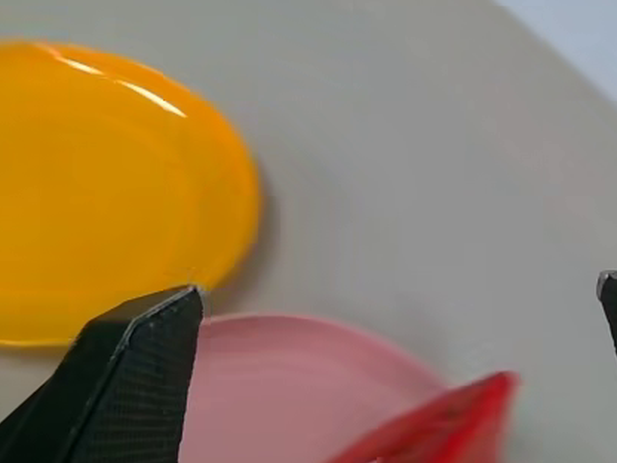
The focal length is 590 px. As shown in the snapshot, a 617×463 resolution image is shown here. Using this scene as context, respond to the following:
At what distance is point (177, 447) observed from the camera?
0.285 ft

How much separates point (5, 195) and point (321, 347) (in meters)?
0.179

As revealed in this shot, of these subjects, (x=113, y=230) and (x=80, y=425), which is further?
(x=113, y=230)

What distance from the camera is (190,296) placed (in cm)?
9.8

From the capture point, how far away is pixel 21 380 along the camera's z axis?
0.781 ft

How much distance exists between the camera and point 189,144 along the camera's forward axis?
1.142 feet

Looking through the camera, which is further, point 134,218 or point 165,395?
point 134,218

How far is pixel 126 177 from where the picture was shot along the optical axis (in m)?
0.333

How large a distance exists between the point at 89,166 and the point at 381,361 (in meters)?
0.193

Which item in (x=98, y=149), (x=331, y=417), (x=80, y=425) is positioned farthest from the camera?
(x=98, y=149)

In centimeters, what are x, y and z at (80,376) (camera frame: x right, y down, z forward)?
(-2.6, 1.7, 6.7)

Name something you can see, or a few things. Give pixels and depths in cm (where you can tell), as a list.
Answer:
- pink plate (249, 399)
- yellow plate (28, 193): 31.2 cm

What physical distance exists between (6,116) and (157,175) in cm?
8.7

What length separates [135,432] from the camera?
0.237 ft

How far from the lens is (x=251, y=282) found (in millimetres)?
296

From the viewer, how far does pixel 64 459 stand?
2.30 inches

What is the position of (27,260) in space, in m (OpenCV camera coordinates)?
(-0.132, 0.014, 0.282)

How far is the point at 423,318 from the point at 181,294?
23.1 cm
